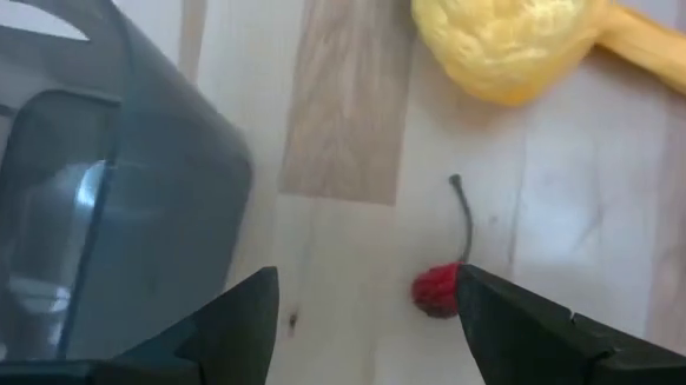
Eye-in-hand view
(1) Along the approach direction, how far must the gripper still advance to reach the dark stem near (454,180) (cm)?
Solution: 4 cm
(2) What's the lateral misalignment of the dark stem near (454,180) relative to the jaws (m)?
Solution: 0.03 m right
